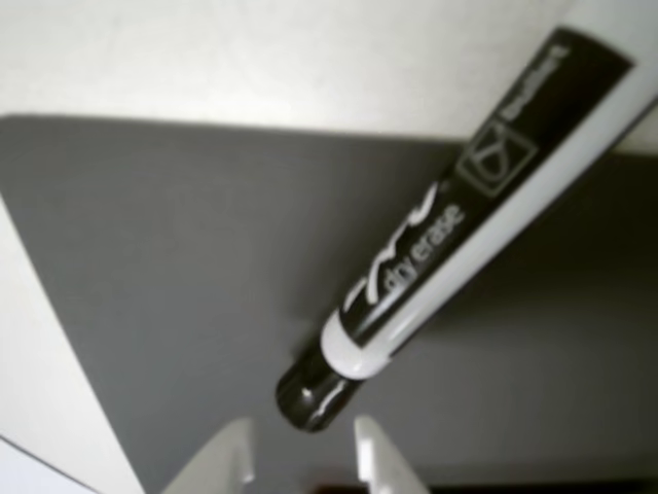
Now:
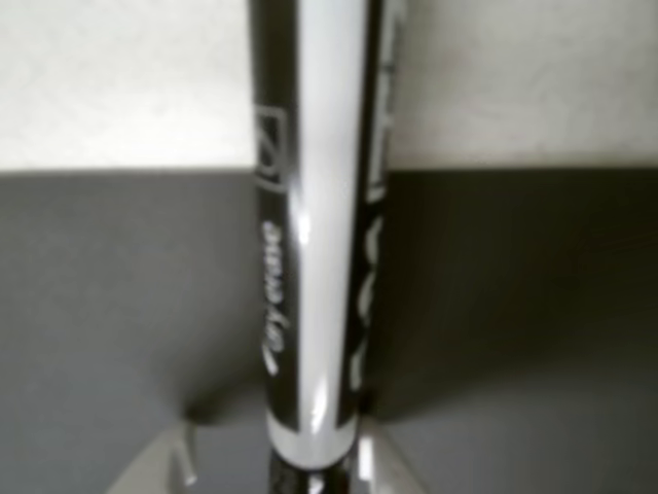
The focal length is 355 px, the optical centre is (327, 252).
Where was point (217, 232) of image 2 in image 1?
[355, 183]
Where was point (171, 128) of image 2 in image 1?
[336, 87]
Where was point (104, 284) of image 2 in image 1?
[249, 219]
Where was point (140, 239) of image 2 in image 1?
[287, 183]
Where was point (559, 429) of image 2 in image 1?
[626, 398]
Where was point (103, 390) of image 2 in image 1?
[227, 308]
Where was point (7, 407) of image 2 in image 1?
[141, 314]
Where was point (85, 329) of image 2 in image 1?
[224, 256]
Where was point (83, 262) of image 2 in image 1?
[236, 199]
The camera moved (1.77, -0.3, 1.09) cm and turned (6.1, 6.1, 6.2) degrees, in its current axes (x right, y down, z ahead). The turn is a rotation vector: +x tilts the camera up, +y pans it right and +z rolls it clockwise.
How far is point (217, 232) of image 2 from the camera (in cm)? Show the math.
Same point in image 1: (355, 183)
Lens distortion: small
With the camera's turn undone = (355, 183) rotated by (-6.1, -6.1, -6.2) degrees = (312, 221)
Parallax in x = 312 - 217 = 95 px
Pixels from centre = 312 - 327 = -15 px
Depth = (focal length * move right - pixels from centre * move ahead) / parallax = (355 * 1.77 - (-15) * 1.09) / 95 = (628.35 - (-16.35)) / 95 = 644.7 / 95 = 6.8 cm
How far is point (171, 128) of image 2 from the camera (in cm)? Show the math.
Same point in image 1: (336, 87)
Lens distortion: small
With the camera's turn undone = (336, 87) rotated by (-6.1, -6.1, -6.2) degrees = (283, 132)
Parallax in x = 283 - 171 = 112 px
Pixels from centre = 283 - 327 = -44 px
Depth = (focal length * move right - pixels from centre * move ahead) / parallax = (355 * 1.77 - (-44) * 1.09) / 112 = (628.35 - (-47.96)) / 112 = 676.31 / 112 = 6.0 cm
